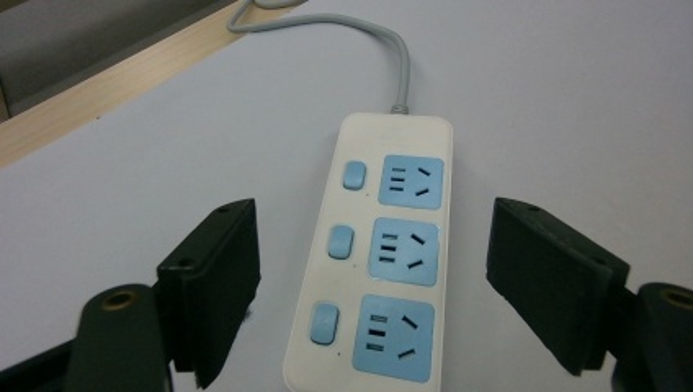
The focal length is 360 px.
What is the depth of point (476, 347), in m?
0.18
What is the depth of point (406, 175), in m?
0.20
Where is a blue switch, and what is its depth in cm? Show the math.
Position in the image: (326, 312)
Edges: (321, 344), (327, 304)
Size in the image = sqrt((327 - 321)^2 + (344 - 304)^2) = 40 px
Physical size ≈ 1.8 cm
Depth = focal length * physical size / size in the image = 360 * 1.8 / 40 = 16.2 cm
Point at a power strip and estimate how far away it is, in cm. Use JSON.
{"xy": [368, 322], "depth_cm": 16.6}
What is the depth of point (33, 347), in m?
0.21
